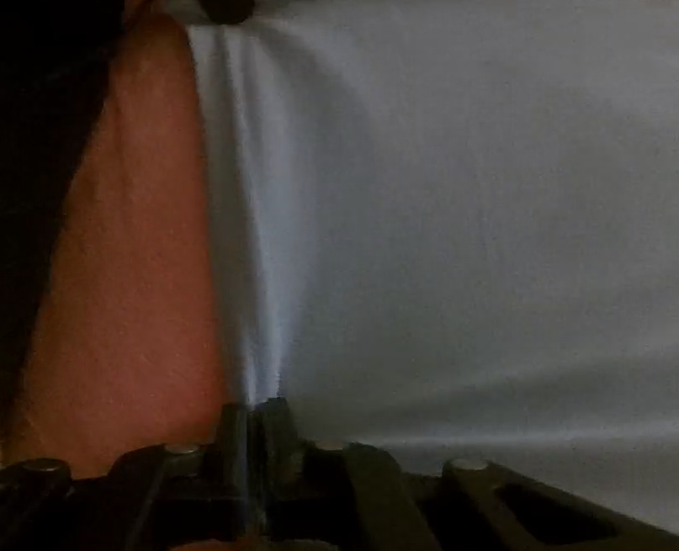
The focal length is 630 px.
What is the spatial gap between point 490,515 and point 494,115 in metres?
0.136

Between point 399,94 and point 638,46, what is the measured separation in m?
0.089

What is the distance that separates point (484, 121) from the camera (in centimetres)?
18.2

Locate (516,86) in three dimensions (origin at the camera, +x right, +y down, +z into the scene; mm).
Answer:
(57, -59, 186)

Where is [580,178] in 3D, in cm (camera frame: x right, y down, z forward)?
(7.2, -2.9, 17.5)

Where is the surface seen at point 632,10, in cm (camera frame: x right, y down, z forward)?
(10.8, -9.5, 19.4)

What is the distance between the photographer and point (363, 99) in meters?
0.185

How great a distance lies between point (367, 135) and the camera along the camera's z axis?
18.2 centimetres

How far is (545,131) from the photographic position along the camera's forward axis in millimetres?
181

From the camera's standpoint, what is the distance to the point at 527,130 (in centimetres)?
18.1

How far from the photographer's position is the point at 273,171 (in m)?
0.176

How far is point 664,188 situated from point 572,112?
37mm

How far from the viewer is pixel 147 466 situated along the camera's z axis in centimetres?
9.1

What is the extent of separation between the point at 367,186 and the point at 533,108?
0.059 m

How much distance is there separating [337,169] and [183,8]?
9.4 cm

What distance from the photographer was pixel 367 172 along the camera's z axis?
178 mm

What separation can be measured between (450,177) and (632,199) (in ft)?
0.187

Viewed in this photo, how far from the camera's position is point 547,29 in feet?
0.628
